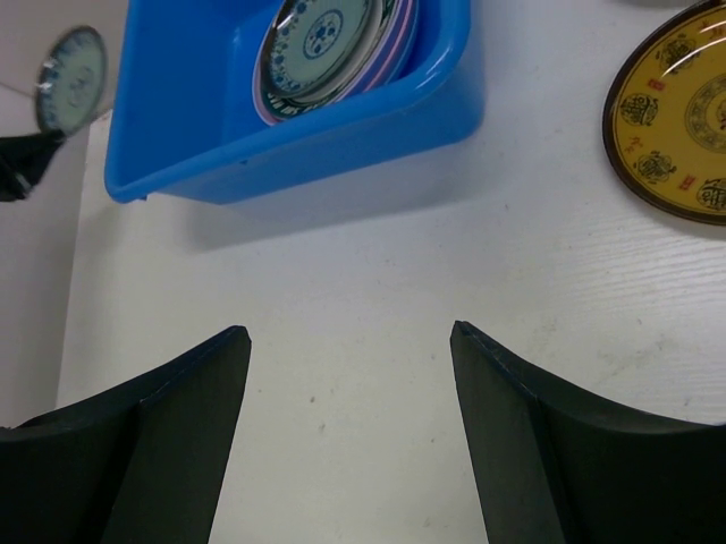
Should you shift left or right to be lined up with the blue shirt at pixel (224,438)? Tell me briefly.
There isn't a blue shirt in this view.
